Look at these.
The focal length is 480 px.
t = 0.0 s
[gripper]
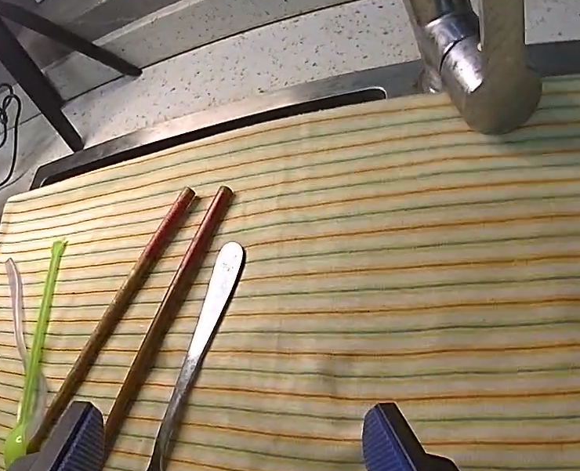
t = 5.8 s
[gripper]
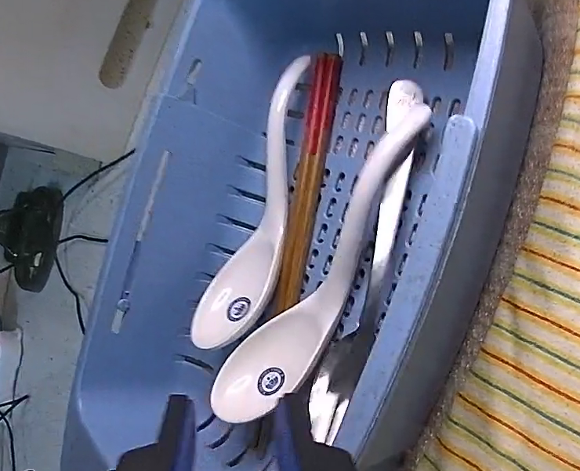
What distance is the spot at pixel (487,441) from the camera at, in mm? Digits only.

142

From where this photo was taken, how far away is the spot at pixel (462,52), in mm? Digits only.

204

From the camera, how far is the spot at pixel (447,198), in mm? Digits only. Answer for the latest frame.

117

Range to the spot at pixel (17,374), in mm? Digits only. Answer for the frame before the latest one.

274

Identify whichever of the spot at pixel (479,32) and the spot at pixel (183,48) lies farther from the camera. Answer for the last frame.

spot at pixel (183,48)

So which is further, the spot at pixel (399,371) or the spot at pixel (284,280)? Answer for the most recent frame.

spot at pixel (284,280)

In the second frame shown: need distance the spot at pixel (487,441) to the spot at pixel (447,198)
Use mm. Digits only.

85

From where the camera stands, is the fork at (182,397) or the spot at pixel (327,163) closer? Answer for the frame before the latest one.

fork at (182,397)

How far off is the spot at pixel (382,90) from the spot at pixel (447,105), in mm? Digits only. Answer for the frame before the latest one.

76

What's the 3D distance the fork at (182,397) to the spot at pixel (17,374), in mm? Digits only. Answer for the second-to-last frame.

143

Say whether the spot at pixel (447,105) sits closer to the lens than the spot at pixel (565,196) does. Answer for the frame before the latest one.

No.

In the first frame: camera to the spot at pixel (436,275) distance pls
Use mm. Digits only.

196

